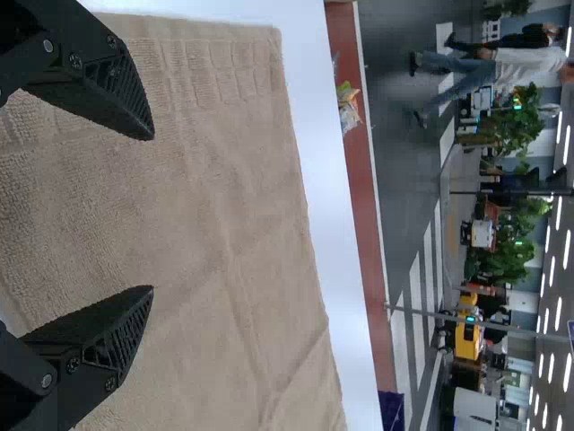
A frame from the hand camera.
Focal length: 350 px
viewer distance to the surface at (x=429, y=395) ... 631.2 cm
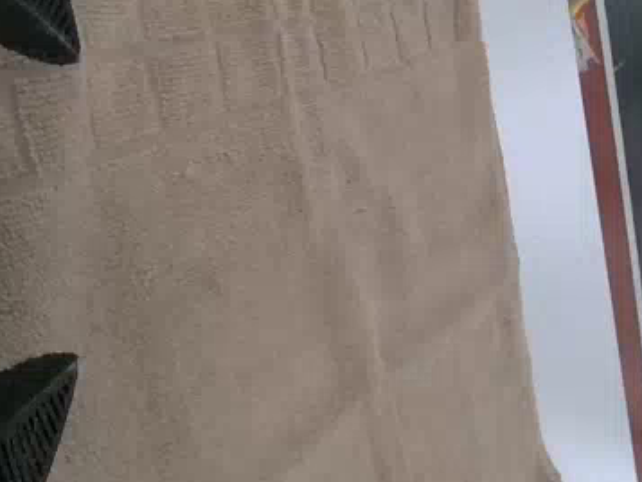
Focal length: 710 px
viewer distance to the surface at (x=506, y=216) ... 44.7 cm
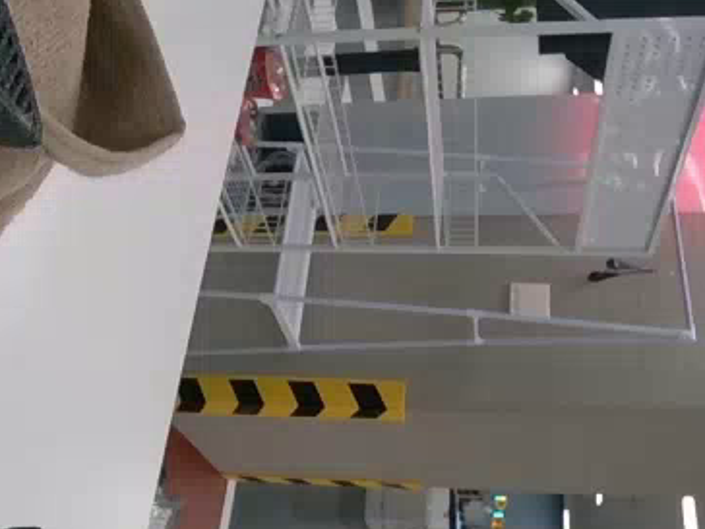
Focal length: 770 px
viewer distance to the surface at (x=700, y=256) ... 235.9 cm
